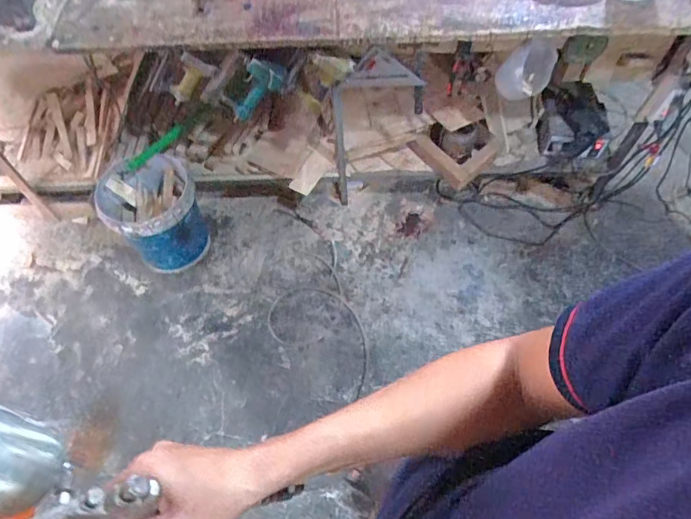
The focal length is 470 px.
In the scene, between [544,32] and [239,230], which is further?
[239,230]

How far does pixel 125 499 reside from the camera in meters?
0.327

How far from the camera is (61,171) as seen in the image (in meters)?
1.599

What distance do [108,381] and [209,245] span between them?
1.756ft

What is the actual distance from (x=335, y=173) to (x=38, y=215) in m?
1.054

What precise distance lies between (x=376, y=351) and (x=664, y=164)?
104.5cm

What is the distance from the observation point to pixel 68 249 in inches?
63.58

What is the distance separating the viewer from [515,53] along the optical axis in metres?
1.084

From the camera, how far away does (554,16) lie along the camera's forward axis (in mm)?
1057

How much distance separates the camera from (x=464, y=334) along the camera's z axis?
4.883ft

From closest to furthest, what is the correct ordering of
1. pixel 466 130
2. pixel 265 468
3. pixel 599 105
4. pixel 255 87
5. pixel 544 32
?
pixel 265 468
pixel 544 32
pixel 255 87
pixel 466 130
pixel 599 105

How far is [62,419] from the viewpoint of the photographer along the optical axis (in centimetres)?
135.4

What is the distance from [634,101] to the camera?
5.403 feet

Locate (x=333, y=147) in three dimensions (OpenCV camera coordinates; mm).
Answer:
(-40, -385, 1600)

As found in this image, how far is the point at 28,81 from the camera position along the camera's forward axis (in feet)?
5.379

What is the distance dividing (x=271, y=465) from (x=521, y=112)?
1462 millimetres

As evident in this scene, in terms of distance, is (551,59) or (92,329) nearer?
(551,59)

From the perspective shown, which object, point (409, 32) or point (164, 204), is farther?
point (164, 204)

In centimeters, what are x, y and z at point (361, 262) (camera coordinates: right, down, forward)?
(5.5, 1.2, 158.5)

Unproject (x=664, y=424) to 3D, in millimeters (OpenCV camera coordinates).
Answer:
(145, 75, 211)

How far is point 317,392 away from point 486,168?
904mm

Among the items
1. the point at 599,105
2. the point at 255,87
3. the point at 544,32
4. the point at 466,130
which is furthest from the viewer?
the point at 599,105

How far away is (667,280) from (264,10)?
118.4cm
